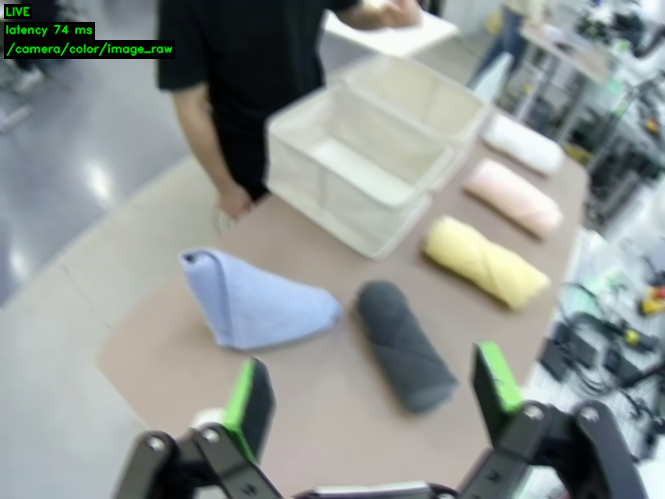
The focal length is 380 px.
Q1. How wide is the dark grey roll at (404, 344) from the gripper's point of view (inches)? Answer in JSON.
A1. {"result_in": 3.2}

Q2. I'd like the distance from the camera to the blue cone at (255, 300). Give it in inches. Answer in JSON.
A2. {"result_in": 18.3}

